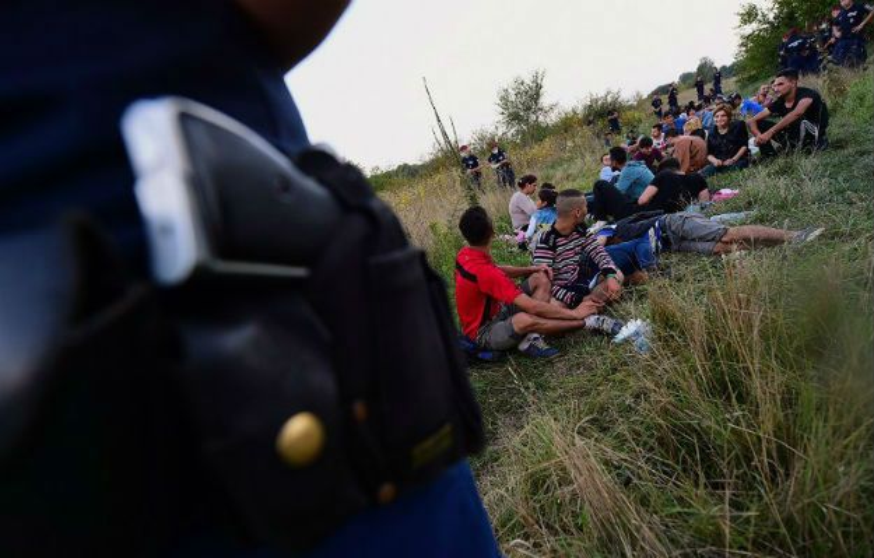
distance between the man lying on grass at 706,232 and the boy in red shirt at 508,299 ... 1.45 meters
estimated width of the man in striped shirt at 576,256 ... 0.48 meters
